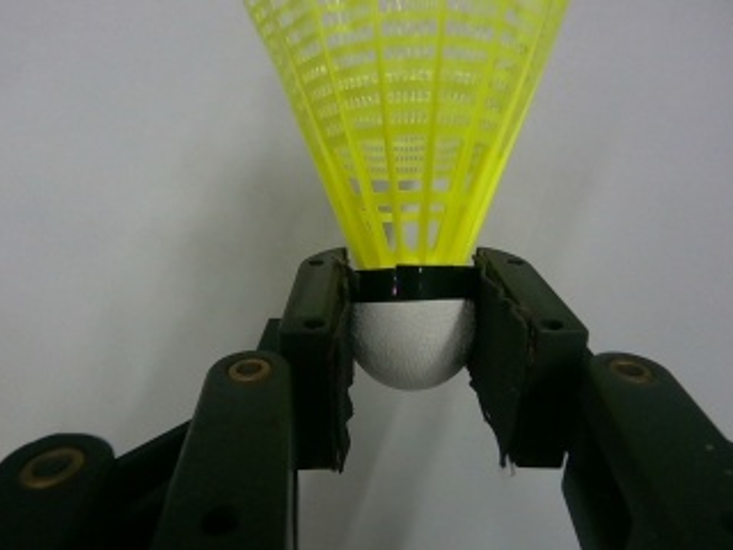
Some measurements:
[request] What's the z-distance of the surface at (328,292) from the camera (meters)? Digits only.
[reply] 0.087
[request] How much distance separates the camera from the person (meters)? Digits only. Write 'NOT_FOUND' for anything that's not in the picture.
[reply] NOT_FOUND
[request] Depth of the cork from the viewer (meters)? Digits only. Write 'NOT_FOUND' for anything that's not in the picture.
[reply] 0.093
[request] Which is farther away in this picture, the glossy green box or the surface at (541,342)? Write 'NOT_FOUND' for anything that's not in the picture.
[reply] NOT_FOUND
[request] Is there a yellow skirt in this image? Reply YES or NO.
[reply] YES
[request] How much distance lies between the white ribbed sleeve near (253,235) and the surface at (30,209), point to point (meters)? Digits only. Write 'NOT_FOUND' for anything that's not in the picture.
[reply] NOT_FOUND
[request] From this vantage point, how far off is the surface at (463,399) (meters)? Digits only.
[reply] 0.151
